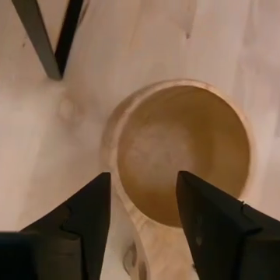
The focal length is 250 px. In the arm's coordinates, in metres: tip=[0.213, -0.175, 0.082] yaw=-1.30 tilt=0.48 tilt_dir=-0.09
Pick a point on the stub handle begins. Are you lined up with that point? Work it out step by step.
Stub handle begins: pixel (127, 210)
Spot straight below the gripper: (127, 182)
Offset right in the image ≈ 0.002 m
Offset up in the image ≈ -0.016 m
Image right, in the arm's axes = (cos(yaw), sin(yaw)) = (cos(-1.30), sin(-1.30)) = (0.267, -0.964)
Image up, in the arm's axes = (-sin(yaw), cos(yaw)) = (0.964, 0.267)
Move = offset right · image right + offset up · image up = 0.002 · (0.267, -0.964) + (-0.016) · (0.964, 0.267) = (-0.015, -0.006) m
Target = tip + move = (0.213, -0.175) + (-0.015, -0.006) = (0.198, -0.181) m
Length of the move = √((-0.015)² + (-0.006)²) = 0.016 m
Lined up (within 0.02 m)? 0.016 < 0.02, so yes
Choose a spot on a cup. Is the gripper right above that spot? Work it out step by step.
Cup: pixel (181, 148)
Spot straight below the gripper: (127, 182)
Offset right in the image ≈ 0.056 m
Offset up in the image ≈ 0.024 m
Image right, in the arm's axes = (cos(yaw), sin(yaw)) = (cos(-1.30), sin(-1.30)) = (0.267, -0.964)
Image up, in the arm's axes = (-sin(yaw), cos(yaw)) = (0.964, 0.267)
Move = offset right · image right + offset up · image up = 0.056 · (0.267, -0.964) + 0.024 · (0.964, 0.267) = (0.038, -0.048) m
Target = tip + move = (0.213, -0.175) + (0.038, -0.048) = (0.251, -0.223) m
Length of the move = √(0.038² + (-0.048)²) = 0.061 m
Lined up (within 0.02 m)? 0.061 ≥ 0.02, so no
